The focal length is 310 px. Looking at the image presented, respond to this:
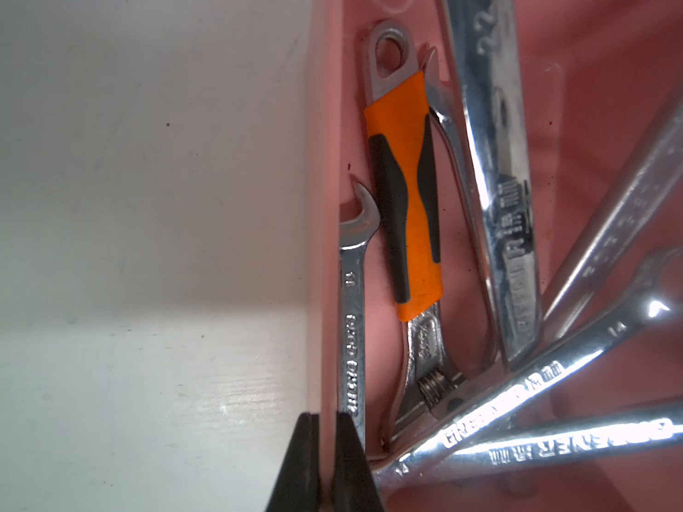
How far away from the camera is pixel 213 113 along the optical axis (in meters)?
0.13

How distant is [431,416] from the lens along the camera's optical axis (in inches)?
5.81

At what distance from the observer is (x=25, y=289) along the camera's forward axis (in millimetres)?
119

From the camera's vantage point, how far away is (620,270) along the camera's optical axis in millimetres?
125

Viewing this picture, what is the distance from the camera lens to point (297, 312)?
0.485 ft

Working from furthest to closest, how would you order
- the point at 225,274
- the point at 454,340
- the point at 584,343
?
the point at 454,340 > the point at 225,274 > the point at 584,343

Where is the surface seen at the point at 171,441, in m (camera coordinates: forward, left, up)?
(0.141, 0.079, -0.081)

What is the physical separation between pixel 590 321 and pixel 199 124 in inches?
6.64

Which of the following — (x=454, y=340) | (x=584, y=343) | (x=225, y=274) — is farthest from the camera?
(x=454, y=340)

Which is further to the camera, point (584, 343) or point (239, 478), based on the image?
point (239, 478)

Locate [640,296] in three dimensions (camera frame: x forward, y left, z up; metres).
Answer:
(0.112, -0.104, -0.013)

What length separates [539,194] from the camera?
0.17m

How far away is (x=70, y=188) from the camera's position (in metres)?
0.12

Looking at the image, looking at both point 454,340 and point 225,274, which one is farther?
point 454,340

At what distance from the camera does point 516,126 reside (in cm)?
8.0

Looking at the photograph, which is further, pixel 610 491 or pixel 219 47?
pixel 610 491

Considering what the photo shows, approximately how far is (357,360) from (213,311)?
0.227 feet

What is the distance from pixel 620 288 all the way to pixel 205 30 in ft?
0.63

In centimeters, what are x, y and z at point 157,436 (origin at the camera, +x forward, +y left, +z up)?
(13.9, 8.4, -7.7)

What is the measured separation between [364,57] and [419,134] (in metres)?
0.04

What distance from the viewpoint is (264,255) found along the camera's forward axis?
141 millimetres

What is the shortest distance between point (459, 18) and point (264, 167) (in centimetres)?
9.1

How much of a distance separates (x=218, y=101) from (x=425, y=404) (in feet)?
0.53
